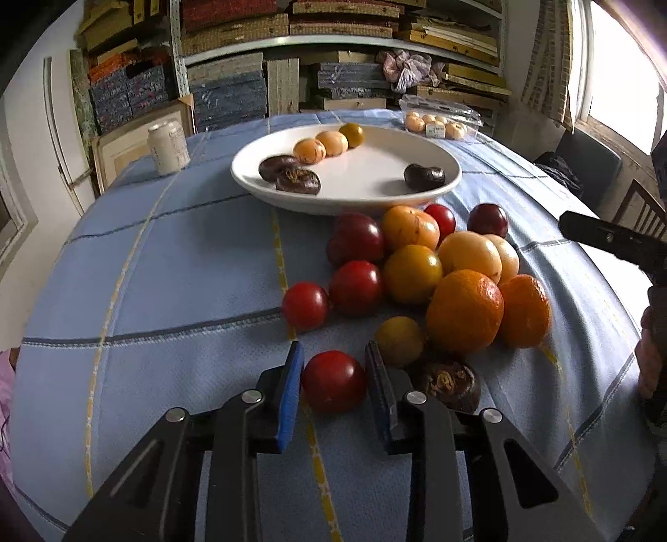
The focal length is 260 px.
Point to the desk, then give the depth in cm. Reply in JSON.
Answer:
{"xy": [167, 292], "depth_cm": 16.7}

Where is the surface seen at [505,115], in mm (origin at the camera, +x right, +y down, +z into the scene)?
(1122, -1112, 1133)

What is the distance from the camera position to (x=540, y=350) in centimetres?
13.0

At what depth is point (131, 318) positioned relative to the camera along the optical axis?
0.492ft

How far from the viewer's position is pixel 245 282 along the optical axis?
0.570ft

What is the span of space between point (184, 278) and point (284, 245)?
0.280 ft

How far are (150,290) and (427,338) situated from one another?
0.20 meters

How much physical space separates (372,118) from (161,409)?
63.1 centimetres

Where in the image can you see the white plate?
(354, 196)

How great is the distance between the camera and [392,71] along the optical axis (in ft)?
3.14

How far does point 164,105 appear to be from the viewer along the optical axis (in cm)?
84.1

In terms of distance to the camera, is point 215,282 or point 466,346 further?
point 215,282

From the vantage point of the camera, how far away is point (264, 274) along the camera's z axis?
0.590ft

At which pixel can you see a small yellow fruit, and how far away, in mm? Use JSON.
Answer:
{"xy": [400, 340], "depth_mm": 121}

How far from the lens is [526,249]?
0.20 metres

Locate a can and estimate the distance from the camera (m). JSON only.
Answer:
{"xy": [169, 144], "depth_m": 0.295}

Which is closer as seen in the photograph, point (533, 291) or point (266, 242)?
point (533, 291)

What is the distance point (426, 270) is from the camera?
13.7 centimetres

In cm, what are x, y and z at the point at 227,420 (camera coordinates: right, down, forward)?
(-3.2, 4.1, 6.4)

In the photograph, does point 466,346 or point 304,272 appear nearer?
point 466,346

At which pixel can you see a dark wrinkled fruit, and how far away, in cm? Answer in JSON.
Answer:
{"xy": [448, 384], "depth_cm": 10.4}

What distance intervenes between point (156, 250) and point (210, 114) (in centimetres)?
123.9
